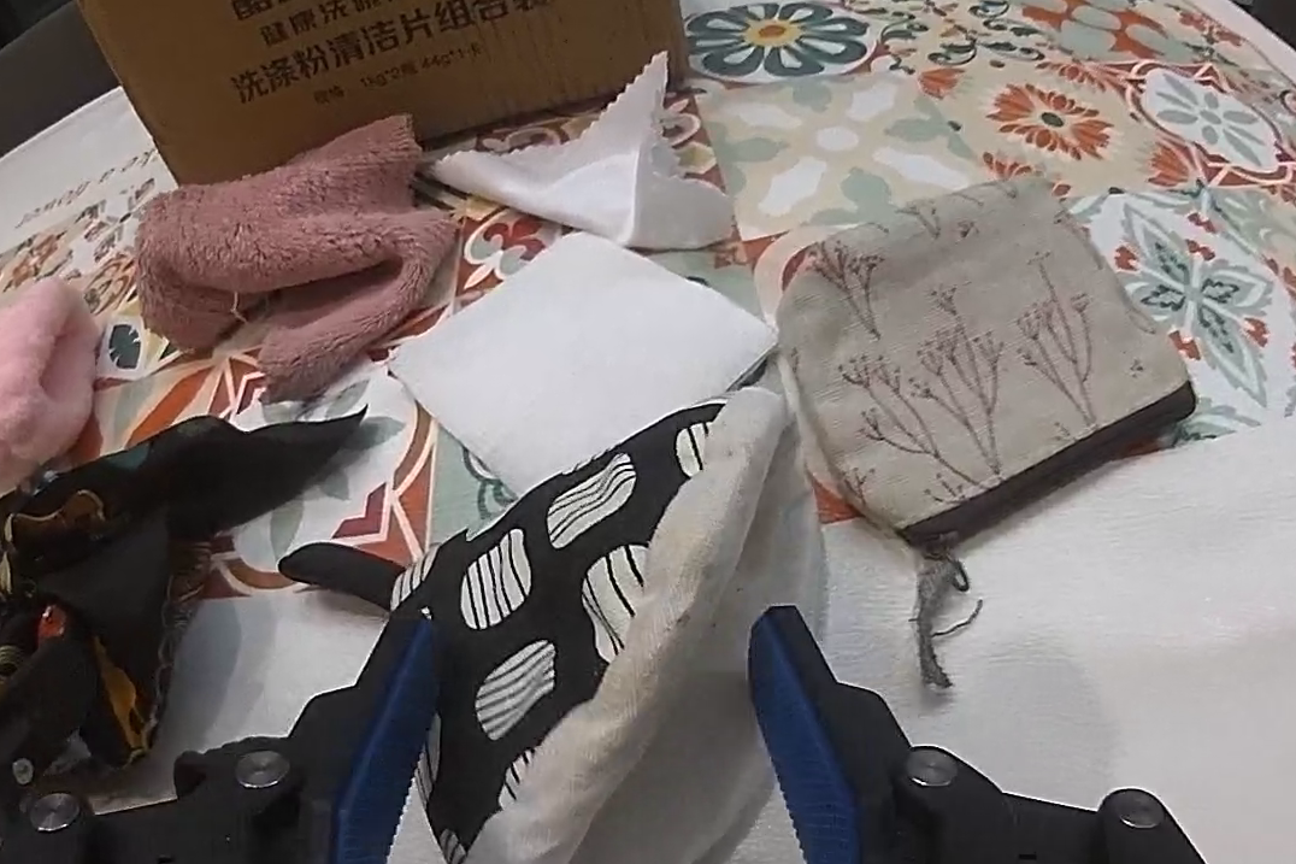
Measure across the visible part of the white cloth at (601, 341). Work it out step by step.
Real size ≈ 7.7 cm
Opposite edges: (458, 438), (692, 281)
Size in pixels = √((692 − 458)² + (438 − 281)²) = 282 px
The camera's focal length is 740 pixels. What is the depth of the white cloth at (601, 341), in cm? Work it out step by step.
Distance from the camera = focal length × real size ÷ size in pixels = 740 × 7.7 ÷ 282 = 20.2 cm
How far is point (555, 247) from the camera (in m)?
0.228
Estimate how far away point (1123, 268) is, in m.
0.180
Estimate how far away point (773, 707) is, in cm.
10.0
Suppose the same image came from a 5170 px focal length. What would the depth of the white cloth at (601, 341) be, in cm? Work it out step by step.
Distance from the camera = focal length × real size ÷ size in pixels = 5170 × 7.7 ÷ 282 = 141.2 cm
